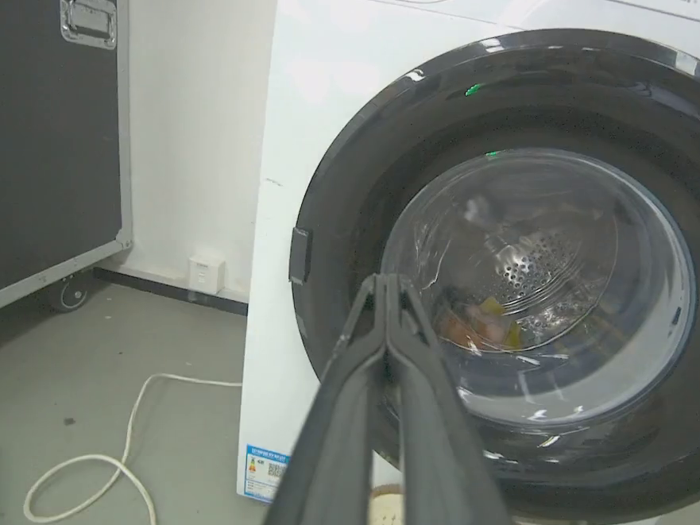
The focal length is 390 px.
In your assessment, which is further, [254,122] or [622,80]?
[254,122]

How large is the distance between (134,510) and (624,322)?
2.502 feet

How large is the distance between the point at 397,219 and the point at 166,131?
875 millimetres

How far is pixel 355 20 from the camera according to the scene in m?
0.378

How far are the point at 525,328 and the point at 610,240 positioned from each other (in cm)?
14.5

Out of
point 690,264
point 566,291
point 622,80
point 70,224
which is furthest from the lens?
point 70,224

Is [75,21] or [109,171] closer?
[75,21]

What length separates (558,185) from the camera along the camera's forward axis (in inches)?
15.31

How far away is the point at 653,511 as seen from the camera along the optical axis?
1.151 feet

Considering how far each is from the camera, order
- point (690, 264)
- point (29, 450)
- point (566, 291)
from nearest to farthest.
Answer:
point (690, 264)
point (566, 291)
point (29, 450)

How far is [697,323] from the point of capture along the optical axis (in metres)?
0.358

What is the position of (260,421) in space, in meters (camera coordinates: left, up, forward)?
(0.129, -0.230, 0.577)

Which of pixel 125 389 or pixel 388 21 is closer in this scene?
pixel 388 21

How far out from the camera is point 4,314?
1.069 metres

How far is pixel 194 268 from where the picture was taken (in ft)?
3.861

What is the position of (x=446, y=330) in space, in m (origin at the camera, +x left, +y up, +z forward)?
(-0.125, -0.088, 0.496)

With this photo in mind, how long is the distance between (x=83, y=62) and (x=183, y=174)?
32.1 centimetres

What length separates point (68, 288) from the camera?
43.29 inches

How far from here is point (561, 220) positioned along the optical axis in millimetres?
412

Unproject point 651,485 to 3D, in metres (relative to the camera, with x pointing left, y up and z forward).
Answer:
(-0.307, -0.229, 0.357)

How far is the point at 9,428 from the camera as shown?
2.469ft

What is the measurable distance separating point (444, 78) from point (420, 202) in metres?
0.134

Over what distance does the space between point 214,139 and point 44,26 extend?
38.5 cm
